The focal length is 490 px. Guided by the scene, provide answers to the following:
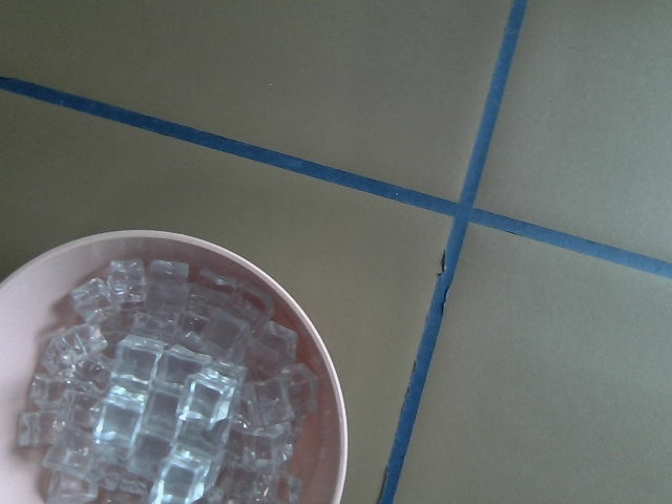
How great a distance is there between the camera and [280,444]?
0.281 meters

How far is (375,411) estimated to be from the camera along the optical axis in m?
0.326

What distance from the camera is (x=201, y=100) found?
0.337 metres

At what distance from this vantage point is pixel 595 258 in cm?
33.0

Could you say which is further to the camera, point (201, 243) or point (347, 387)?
point (347, 387)

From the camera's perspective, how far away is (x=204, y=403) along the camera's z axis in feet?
0.902

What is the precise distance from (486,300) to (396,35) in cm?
19.4

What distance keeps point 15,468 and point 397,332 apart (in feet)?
0.784

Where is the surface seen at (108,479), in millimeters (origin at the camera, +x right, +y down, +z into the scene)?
(-133, 133, 281)

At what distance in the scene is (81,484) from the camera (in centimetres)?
28.1

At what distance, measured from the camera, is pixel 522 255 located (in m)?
0.331

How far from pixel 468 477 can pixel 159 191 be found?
285 mm

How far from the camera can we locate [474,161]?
1.095 feet

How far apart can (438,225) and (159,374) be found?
0.200 metres

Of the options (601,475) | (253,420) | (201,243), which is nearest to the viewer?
(201,243)

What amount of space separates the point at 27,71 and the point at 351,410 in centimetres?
32.5

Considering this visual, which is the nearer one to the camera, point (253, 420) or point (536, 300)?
point (253, 420)

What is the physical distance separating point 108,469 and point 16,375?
0.075 meters

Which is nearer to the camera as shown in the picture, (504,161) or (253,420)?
(253,420)

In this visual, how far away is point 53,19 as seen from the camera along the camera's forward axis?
1.120ft

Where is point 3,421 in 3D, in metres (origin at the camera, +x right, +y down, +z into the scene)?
(-0.187, 0.096, 0.271)

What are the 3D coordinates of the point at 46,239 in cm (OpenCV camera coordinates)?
(-19.9, -0.7, 33.3)

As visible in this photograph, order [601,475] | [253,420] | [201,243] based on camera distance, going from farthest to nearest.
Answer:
[601,475] → [253,420] → [201,243]
